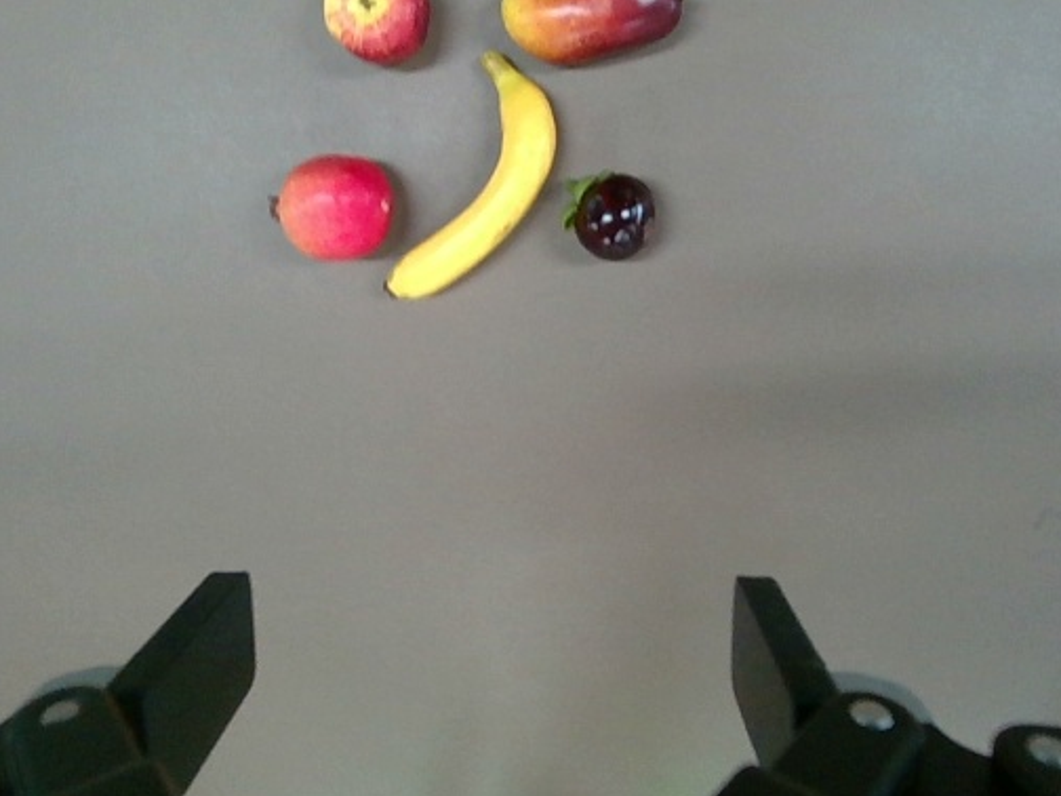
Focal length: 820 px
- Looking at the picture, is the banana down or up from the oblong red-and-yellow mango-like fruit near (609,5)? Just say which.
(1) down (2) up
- 1
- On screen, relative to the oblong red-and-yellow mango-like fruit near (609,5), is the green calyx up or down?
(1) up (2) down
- 2
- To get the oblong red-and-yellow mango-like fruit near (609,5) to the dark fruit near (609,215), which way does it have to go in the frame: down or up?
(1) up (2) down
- 2
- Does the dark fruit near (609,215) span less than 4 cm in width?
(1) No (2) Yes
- 1
